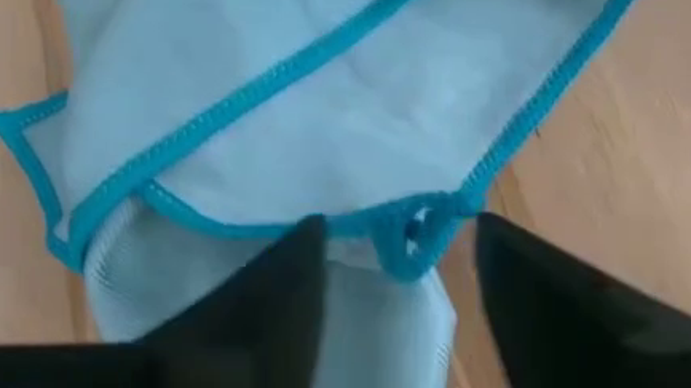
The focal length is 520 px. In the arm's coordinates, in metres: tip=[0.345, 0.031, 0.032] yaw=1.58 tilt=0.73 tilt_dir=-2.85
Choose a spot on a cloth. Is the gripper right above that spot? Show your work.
Cloth: pixel (335, 42)
Going straight down, the gripper lands at: (414, 243)
Offset right in the image ≈ -0.021 m
Offset up in the image ≈ 0.059 m
Image right, in the arm's axes = (cos(yaw), sin(yaw)) = (cos(1.58), sin(1.58)) = (-0.009, 1.000)
Image up, in the arm's axes = (-sin(yaw), cos(yaw)) = (-1.000, -0.009)
Move = offset right × image right + offset up × image up = -0.021 × (-0.009, 1.000) + 0.059 × (-1.000, -0.009) = (-0.059, -0.022) m
New position = tip + move = (0.345, 0.031) + (-0.059, -0.022) = (0.286, 0.009) m
Distance to move = √((-0.059)² + (-0.022)²) = 0.063 m
Lined up (within 0.02 m)? 0.063 ≥ 0.02, so no
